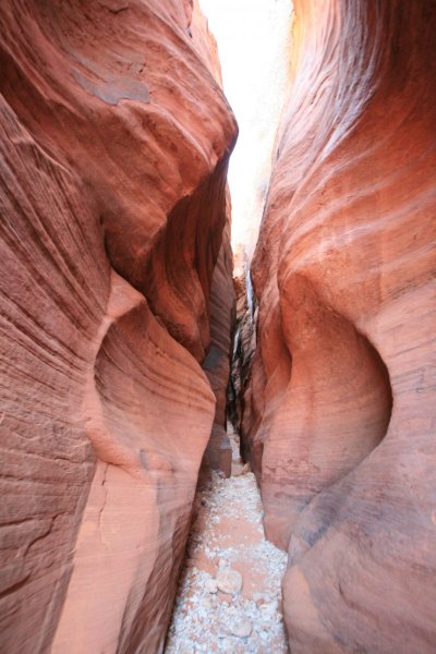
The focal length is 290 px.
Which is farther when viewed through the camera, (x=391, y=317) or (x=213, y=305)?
(x=213, y=305)

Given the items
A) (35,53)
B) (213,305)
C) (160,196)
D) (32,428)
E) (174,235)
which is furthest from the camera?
(213,305)

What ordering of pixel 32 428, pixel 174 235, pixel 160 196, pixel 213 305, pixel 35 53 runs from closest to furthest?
pixel 32 428 → pixel 35 53 → pixel 160 196 → pixel 174 235 → pixel 213 305

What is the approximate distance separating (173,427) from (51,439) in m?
1.80

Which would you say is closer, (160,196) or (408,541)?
(408,541)

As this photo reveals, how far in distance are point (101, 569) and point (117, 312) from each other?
1.78m

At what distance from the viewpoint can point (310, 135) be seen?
4.98m

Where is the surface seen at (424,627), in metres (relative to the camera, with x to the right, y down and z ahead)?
(1.03, 1.50, 1.45)

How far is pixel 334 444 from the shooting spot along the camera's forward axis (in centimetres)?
313

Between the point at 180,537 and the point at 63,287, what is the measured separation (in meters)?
2.36

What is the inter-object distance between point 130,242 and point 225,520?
359 cm

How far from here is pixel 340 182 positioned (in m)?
3.39

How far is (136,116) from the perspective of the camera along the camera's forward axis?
2779 mm

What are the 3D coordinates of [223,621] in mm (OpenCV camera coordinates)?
(46, 2243, 2203)

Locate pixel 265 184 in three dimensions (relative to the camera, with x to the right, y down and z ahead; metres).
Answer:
(2.48, -7.45, 15.17)

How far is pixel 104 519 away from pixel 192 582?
1491 mm

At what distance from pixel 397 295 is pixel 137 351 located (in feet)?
8.21

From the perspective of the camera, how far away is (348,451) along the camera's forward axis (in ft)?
9.66

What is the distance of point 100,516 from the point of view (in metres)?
1.79

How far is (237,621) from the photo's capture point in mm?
2201

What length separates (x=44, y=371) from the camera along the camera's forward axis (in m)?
1.66

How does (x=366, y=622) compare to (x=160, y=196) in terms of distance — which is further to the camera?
(x=160, y=196)

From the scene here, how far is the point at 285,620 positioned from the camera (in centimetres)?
204
